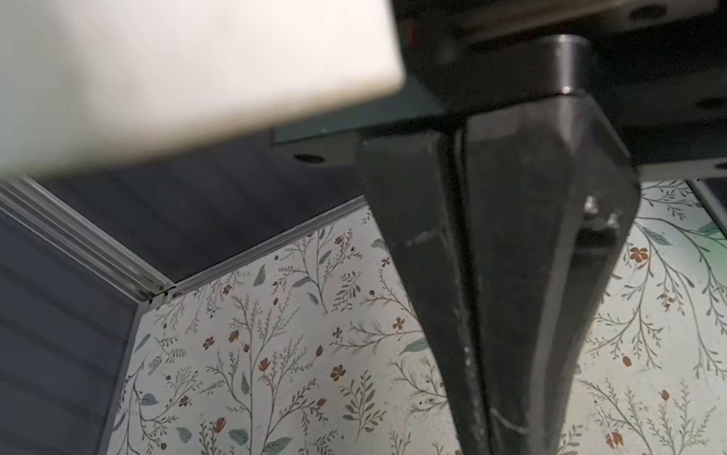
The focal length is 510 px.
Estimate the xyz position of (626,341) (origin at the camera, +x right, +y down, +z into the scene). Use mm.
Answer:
(218, 88, 392)

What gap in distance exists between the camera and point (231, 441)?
549mm

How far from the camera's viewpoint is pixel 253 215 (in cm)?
76.6

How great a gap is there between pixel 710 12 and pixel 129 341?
80.8 centimetres

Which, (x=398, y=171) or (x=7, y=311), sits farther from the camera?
(x=7, y=311)

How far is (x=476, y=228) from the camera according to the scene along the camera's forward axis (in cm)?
9.1

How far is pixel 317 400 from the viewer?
521 mm

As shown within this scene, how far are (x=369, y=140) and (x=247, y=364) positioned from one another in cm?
54.3

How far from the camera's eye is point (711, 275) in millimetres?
385

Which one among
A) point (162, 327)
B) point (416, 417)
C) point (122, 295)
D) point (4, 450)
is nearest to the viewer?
point (416, 417)

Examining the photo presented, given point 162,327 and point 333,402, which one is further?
point 162,327

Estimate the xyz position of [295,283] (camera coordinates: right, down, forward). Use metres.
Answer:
(-0.080, 0.067, 0.644)

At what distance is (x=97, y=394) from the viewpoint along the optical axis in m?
0.71

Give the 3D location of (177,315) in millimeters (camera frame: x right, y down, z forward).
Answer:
(-250, 116, 729)

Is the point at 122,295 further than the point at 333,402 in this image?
Yes

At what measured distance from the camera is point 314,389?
1.743ft

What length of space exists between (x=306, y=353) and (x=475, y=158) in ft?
1.66

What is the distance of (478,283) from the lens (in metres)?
0.09

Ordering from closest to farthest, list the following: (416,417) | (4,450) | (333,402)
(416,417) < (333,402) < (4,450)

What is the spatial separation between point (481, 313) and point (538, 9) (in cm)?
5.2

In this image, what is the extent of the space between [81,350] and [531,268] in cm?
76.0

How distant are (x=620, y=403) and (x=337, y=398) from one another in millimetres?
267

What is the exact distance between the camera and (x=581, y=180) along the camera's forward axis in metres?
0.08
